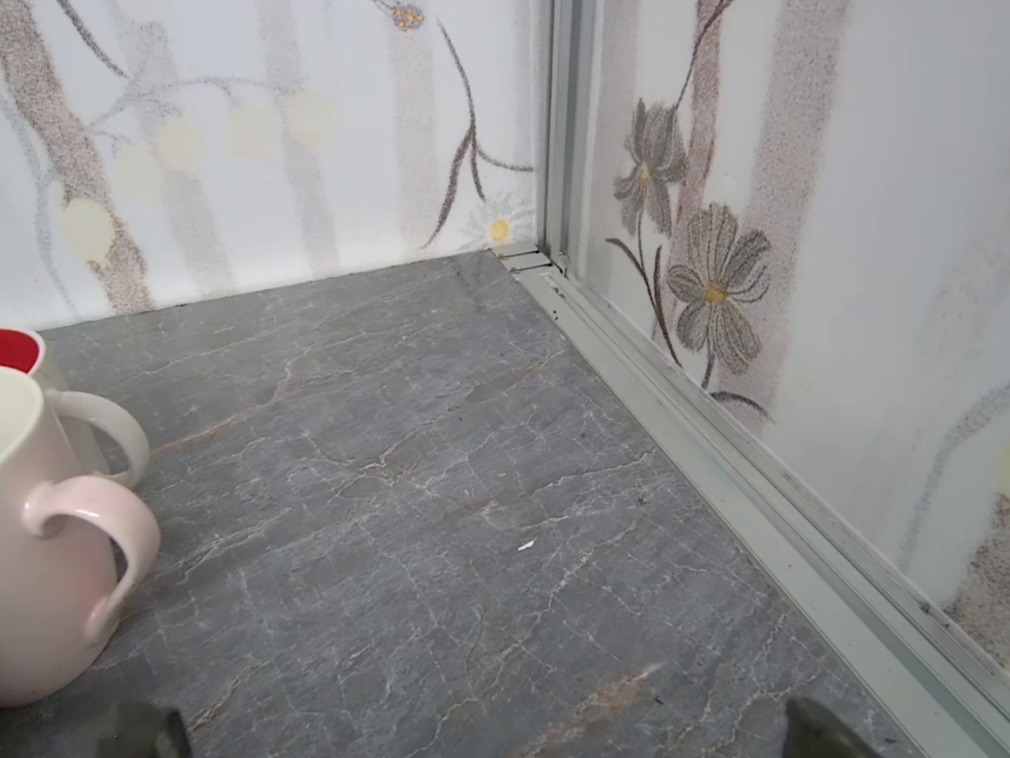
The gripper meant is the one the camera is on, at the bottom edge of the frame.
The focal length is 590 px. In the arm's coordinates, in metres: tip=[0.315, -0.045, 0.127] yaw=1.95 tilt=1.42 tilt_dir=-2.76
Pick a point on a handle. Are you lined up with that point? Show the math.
Handle: pixel (97, 499)
Going straight down, the gripper lands: below the picture
Offset right in the picture ~ -0.118 m
Offset up in the picture ~ 0.086 m
Picture right, in the arm's axes = (cos(yaw), sin(yaw)) = (cos(1.95), sin(1.95)) = (-0.370, 0.929)
Picture up, in the arm's axes = (-sin(yaw), cos(yaw)) = (-0.929, -0.370)
Move = offset right * picture right + offset up * picture up = -0.118 * (-0.370, 0.929) + 0.086 * (-0.929, -0.370) = (-0.036, -0.141) m
New position = tip + move = (0.315, -0.045) + (-0.036, -0.141) = (0.279, -0.186) m
Length of the move = sqrt((-0.036)**2 + (-0.141)**2) = 0.146 m
Lined up (within 0.02 m)? 0.146 >= 0.02, so no
